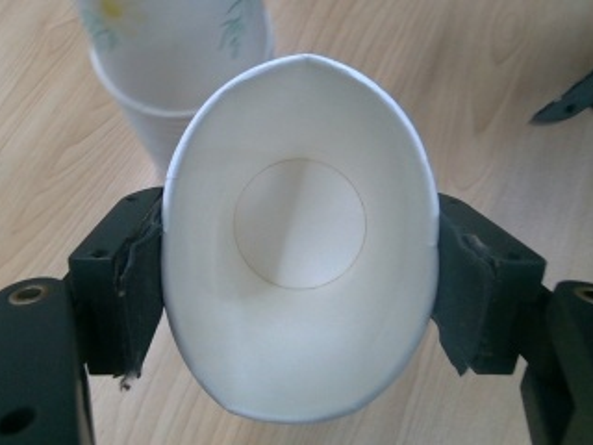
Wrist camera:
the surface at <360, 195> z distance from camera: 108 millimeters
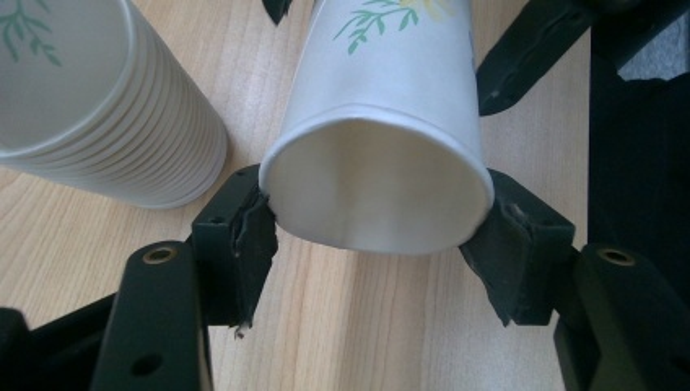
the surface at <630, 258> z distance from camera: 66 millimeters
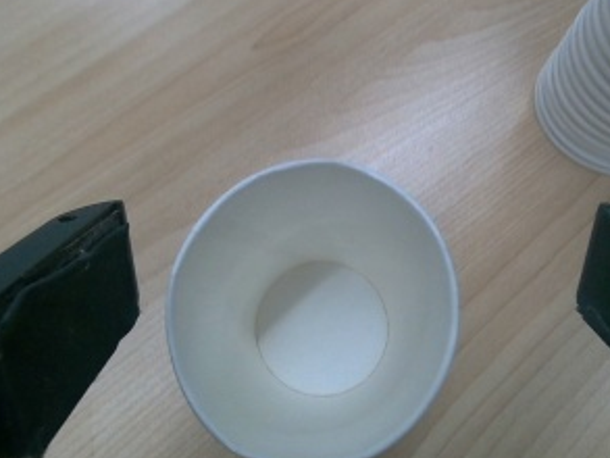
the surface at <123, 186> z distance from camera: 213 millimeters
